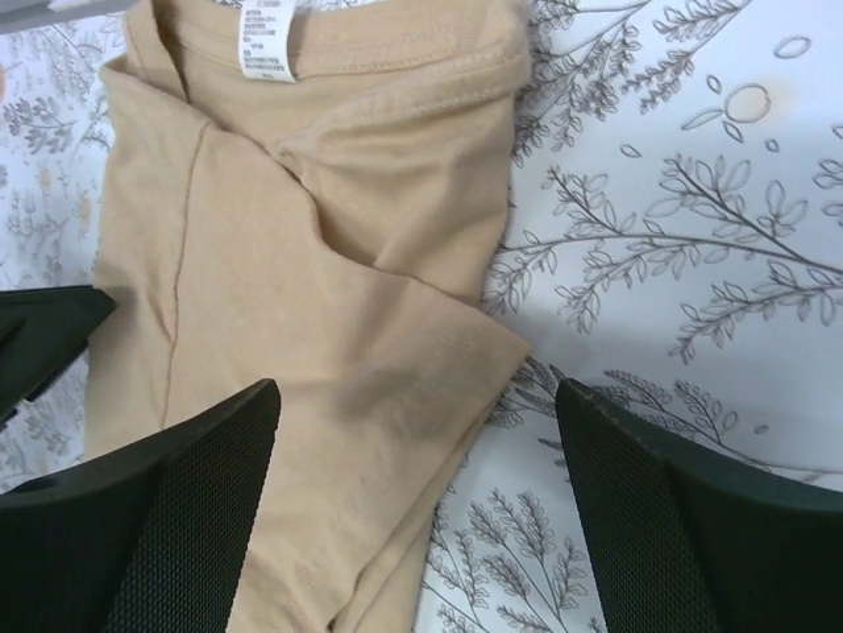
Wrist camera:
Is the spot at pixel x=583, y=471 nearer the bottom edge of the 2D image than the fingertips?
yes
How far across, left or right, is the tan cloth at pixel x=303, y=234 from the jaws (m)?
0.042 to the left
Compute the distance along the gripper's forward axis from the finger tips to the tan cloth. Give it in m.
0.065
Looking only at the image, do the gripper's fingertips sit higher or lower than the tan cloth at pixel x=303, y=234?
lower
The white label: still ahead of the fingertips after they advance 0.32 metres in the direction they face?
no
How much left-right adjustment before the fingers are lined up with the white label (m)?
0.059 to the left
